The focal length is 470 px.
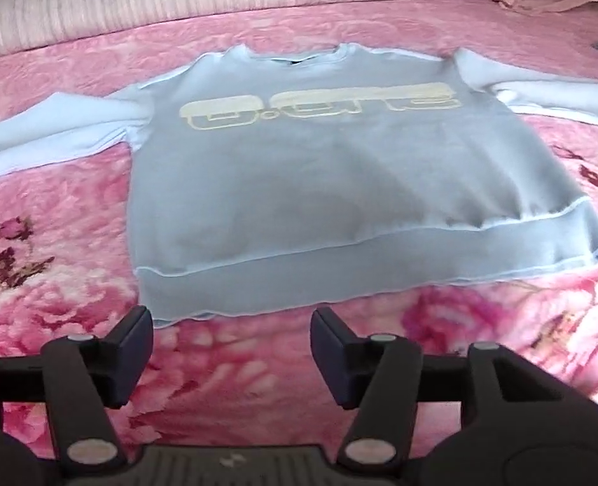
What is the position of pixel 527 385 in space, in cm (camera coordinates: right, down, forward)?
(4.6, 2.9, 8.5)

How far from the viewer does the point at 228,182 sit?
0.452 m

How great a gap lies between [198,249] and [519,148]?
1.263ft

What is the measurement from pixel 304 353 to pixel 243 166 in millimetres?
224

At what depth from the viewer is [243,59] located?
0.700 meters

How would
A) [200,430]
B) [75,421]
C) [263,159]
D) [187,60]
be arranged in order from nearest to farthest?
[75,421] → [200,430] → [263,159] → [187,60]

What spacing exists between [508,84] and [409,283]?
44.3cm

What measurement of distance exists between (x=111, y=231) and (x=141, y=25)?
613 millimetres

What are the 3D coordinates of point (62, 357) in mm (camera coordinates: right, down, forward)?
(-48, 24, 88)

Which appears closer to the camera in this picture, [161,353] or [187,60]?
[161,353]

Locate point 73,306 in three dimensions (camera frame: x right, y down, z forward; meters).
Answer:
(-0.167, 0.050, 0.329)

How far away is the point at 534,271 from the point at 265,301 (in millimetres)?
224

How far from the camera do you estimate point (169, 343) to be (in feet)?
1.023

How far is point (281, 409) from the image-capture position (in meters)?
0.300

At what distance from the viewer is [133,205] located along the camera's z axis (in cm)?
42.6

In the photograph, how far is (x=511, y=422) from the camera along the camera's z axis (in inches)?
2.75

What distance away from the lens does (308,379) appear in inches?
12.18

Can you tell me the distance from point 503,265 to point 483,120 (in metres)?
0.263

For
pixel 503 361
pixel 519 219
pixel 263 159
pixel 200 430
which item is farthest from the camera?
pixel 263 159

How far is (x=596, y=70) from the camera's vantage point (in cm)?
72.7

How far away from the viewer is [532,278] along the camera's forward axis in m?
0.365

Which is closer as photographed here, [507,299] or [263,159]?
[507,299]

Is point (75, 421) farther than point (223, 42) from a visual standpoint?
No
